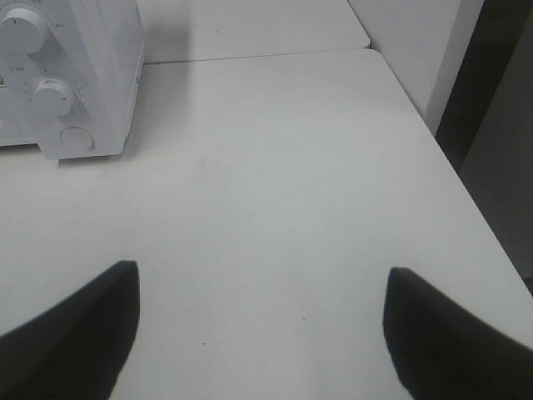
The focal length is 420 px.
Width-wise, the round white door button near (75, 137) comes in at 35 mm.
